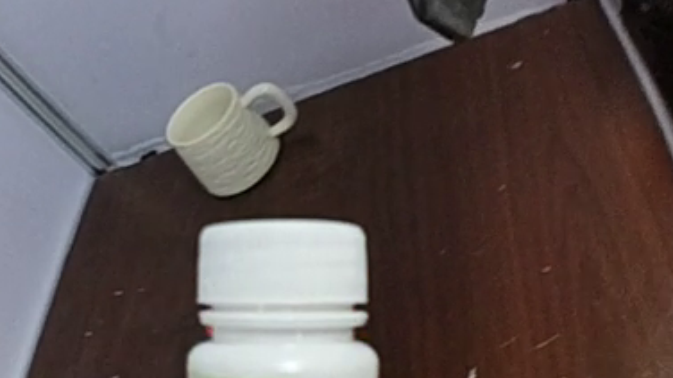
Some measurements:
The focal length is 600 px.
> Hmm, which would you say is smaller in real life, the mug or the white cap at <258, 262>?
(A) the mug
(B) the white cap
(B) the white cap
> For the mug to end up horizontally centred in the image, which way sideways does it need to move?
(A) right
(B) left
(A) right
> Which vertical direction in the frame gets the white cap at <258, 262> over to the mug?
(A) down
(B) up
(B) up
